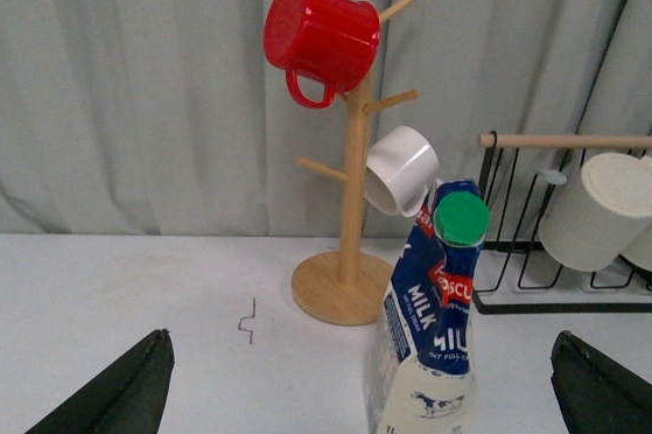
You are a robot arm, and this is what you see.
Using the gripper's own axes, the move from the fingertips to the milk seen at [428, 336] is 0.06 metres right, 0.13 metres down and 0.14 metres forward.
